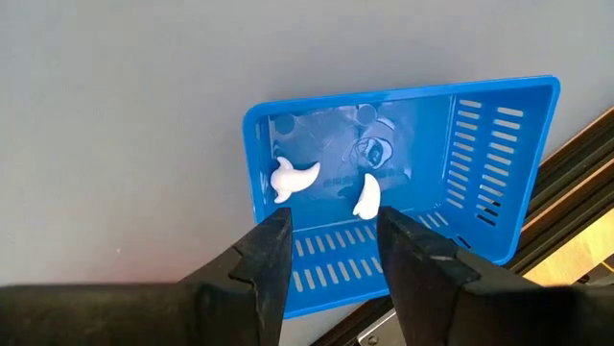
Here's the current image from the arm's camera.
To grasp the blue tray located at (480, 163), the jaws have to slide right.
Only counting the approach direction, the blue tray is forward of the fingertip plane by 9 cm.
